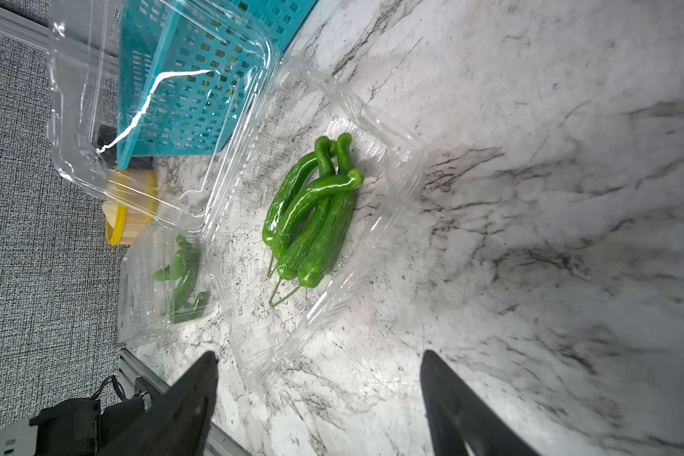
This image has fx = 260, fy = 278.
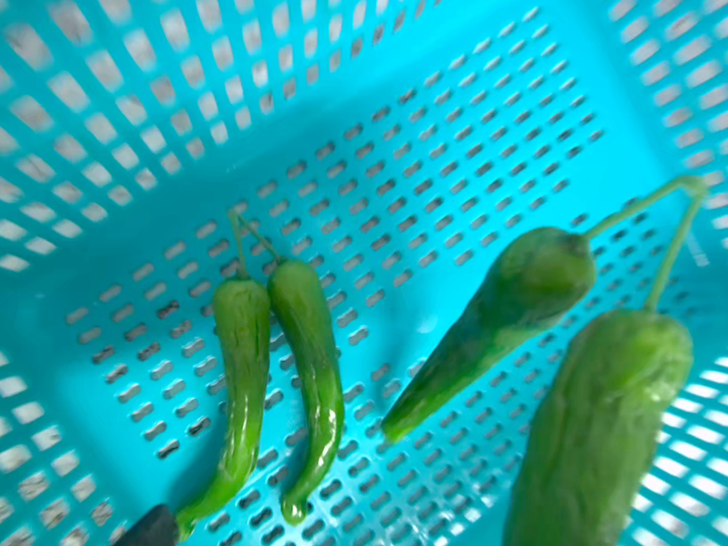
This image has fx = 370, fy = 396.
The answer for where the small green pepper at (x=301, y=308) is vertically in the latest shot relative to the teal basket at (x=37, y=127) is down.
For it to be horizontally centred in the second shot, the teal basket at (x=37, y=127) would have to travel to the right.
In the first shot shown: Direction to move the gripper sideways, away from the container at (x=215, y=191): right.
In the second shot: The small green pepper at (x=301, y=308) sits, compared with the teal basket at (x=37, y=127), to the right in the photo.
